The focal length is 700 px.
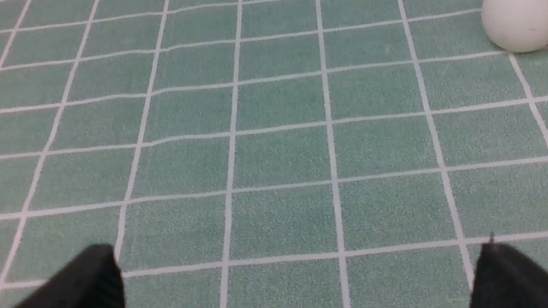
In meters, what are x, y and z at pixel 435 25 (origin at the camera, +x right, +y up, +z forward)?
(0.091, 0.072, 0.391)

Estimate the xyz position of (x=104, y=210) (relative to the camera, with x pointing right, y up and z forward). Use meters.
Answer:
(-0.078, -0.026, 0.327)

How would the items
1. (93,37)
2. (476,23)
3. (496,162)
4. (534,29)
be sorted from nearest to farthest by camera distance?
(496,162) → (534,29) → (476,23) → (93,37)

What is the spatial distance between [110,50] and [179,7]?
53 millimetres

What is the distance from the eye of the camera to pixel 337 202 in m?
0.311

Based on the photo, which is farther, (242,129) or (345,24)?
(345,24)

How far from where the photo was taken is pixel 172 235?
12.26 inches

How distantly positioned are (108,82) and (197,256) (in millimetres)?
140

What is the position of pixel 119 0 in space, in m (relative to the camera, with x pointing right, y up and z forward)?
(-0.101, 0.100, 0.455)

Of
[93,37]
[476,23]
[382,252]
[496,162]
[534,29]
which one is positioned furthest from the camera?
[93,37]

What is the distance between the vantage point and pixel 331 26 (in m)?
0.403

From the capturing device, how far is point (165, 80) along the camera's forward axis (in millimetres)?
390

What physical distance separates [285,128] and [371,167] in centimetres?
5.1

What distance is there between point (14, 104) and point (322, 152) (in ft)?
0.588

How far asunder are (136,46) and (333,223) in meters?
0.182

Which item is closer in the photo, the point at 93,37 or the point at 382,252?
the point at 382,252

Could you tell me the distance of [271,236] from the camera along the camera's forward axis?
0.303m

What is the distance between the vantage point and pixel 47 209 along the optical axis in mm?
333

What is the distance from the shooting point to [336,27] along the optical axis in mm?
401

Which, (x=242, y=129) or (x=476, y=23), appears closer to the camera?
(x=242, y=129)

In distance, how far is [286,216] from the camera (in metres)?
0.309

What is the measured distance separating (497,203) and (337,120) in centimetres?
8.8

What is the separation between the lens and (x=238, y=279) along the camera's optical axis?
11.43 inches
